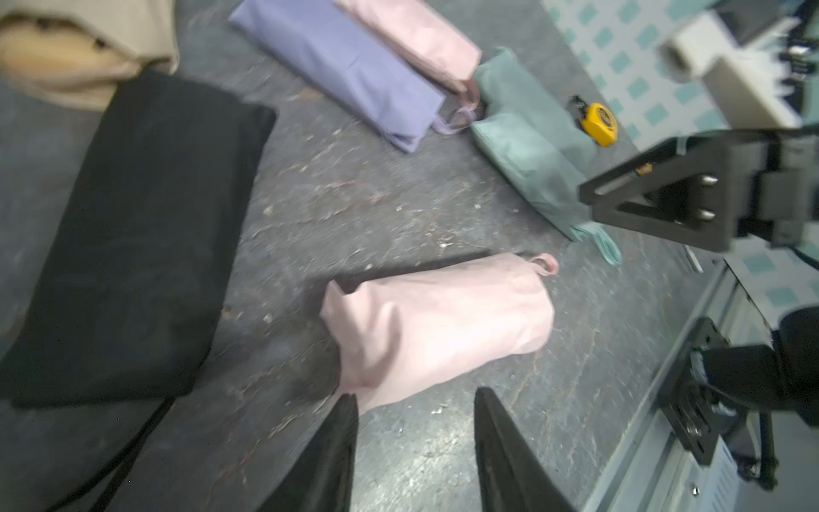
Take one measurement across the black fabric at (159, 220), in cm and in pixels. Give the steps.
Actual size ~ 15.1 cm
Endpoints: (85, 403), (214, 88)
Size in the image = sqrt((214 - 85)**2 + (403 - 88)**2) = 340 px
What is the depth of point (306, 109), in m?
0.237
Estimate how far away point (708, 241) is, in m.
0.187
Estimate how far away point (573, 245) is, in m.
0.331
